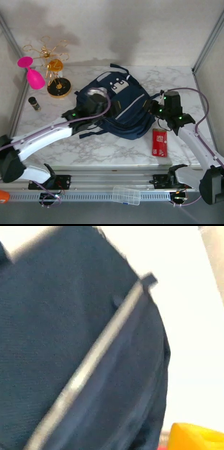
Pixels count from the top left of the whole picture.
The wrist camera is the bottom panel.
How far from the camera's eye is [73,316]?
0.250 meters

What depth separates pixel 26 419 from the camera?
0.191 meters

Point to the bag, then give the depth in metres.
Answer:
(23, 336), 0.210 metres

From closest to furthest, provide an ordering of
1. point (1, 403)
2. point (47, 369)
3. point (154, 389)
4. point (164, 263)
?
1. point (1, 403)
2. point (47, 369)
3. point (154, 389)
4. point (164, 263)

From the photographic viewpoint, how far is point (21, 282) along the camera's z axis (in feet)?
0.738

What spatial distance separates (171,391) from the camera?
46.7cm

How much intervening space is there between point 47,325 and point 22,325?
0.075 ft

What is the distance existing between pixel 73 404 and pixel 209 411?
0.361 metres

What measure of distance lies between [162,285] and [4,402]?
1.399 feet

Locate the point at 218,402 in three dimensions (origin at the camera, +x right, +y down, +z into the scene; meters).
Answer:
(0.191, 0.117, 0.537)

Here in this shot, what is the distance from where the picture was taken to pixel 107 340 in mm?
265

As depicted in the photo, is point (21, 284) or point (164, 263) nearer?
point (21, 284)

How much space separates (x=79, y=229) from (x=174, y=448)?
0.845ft

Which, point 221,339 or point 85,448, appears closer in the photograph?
point 85,448

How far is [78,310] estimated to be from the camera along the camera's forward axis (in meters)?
0.256

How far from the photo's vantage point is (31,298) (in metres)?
0.226

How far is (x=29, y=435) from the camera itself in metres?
0.188

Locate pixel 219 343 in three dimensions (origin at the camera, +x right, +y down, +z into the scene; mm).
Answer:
(217, 12, 607)
